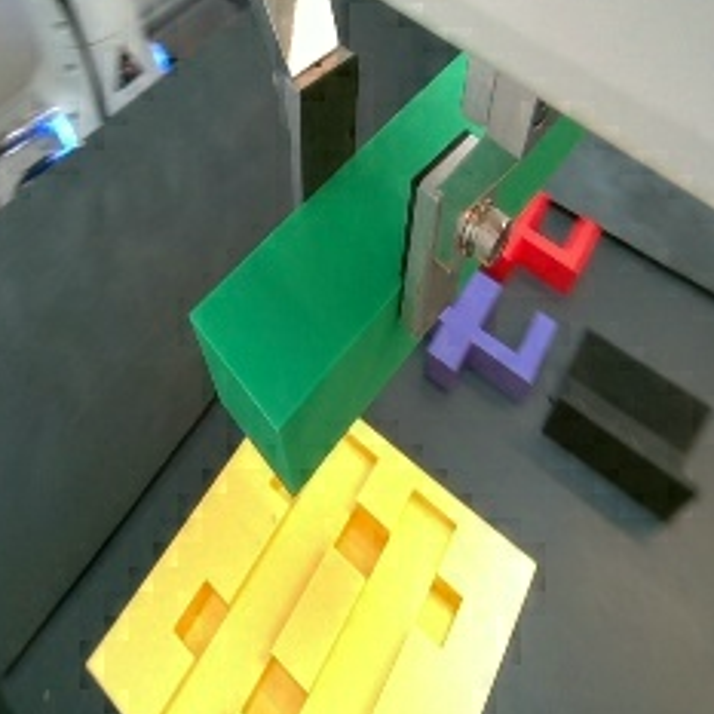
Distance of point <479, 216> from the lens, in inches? 4.6 inches
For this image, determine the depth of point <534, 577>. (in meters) 0.408 meters
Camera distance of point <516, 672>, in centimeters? 37.6 centimeters
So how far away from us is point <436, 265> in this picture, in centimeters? 12.9 centimeters
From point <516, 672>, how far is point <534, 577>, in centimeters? 6.1 centimeters
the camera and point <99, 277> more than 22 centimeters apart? yep
